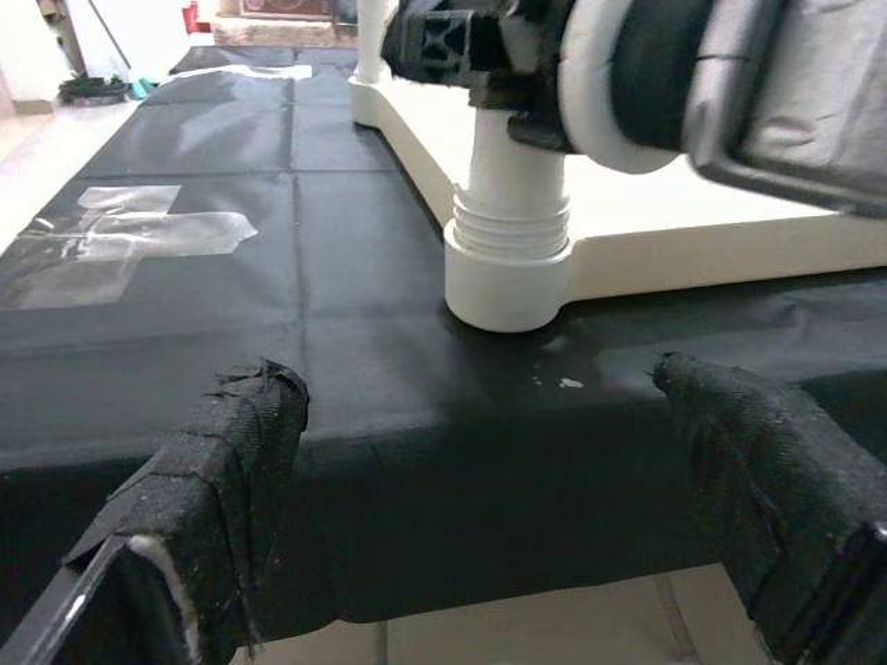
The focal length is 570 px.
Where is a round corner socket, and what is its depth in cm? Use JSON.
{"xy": [496, 294], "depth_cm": 23.4}
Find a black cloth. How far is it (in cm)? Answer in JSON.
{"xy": [463, 477], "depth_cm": 20.0}
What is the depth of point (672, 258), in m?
0.263
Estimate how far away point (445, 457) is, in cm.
19.7
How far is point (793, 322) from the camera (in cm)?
26.0
